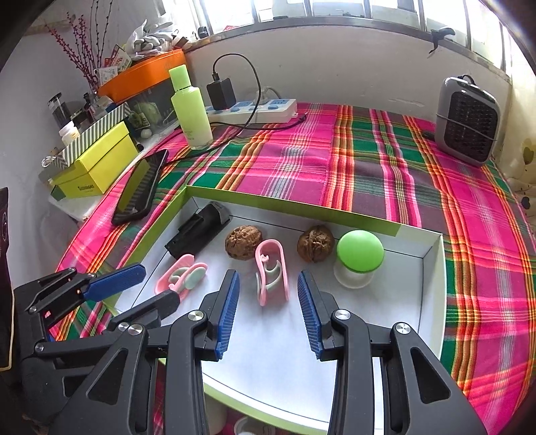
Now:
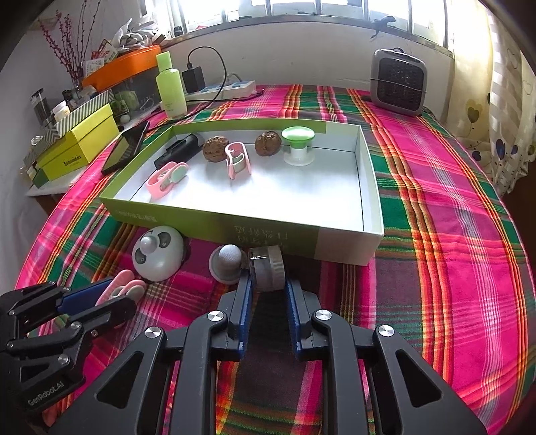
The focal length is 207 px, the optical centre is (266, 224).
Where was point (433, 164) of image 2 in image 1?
[498, 263]
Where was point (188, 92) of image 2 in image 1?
[215, 109]
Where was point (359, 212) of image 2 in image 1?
hidden
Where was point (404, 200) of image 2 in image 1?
[458, 341]
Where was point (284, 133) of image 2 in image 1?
[340, 245]
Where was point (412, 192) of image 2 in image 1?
[470, 327]
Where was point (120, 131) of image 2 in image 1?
[137, 152]
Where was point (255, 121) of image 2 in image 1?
[297, 205]
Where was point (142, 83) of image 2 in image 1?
[163, 94]
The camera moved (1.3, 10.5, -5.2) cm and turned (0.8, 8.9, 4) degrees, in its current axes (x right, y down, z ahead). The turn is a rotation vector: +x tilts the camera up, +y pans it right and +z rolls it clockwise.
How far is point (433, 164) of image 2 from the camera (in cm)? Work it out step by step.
Match in image 1: (498, 263)
Lens distortion: too large to triangulate
Depth ≈ 19.5 cm
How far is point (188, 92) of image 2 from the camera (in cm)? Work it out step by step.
Match in image 1: (215, 109)
Lens distortion: too large to triangulate
Depth ≈ 42.4 cm
